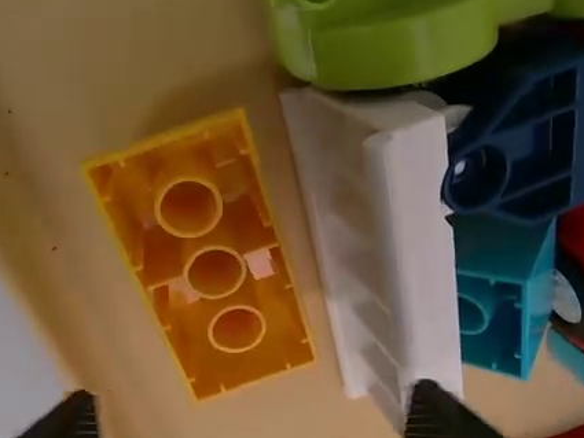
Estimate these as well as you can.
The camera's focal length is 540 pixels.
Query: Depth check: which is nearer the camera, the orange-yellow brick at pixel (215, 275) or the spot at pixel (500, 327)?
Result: the orange-yellow brick at pixel (215, 275)
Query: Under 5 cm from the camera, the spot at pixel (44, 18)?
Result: no
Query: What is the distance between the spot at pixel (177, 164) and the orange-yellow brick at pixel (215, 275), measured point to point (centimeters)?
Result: ~2.7 cm
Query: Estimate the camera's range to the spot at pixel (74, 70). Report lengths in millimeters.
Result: ~114 mm
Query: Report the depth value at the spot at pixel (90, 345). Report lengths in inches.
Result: ~5.7 in
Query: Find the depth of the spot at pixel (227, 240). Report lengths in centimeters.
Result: ~11.5 cm
